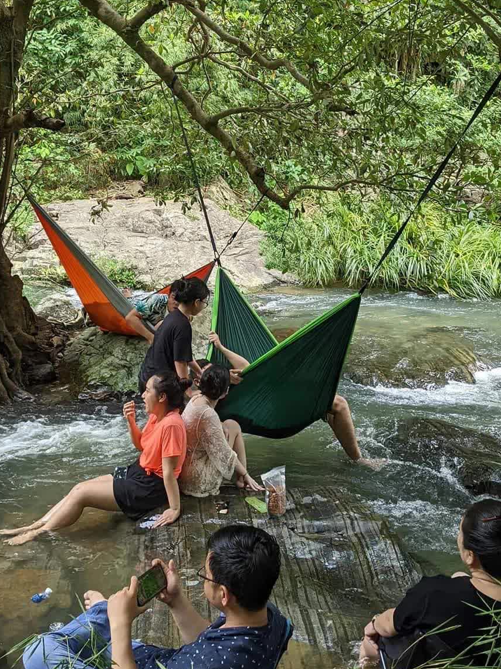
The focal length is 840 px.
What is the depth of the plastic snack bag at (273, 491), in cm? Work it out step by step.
Edge pixels: (275, 467), (277, 515)
True size: about 17.1 cm
Size in the image = sqrt((277 - 275)^2 + (515 - 467)^2) = 48 px
Distance = focal length * true size / size in the image = 840 * 17.1 / 48 = 299.3 cm
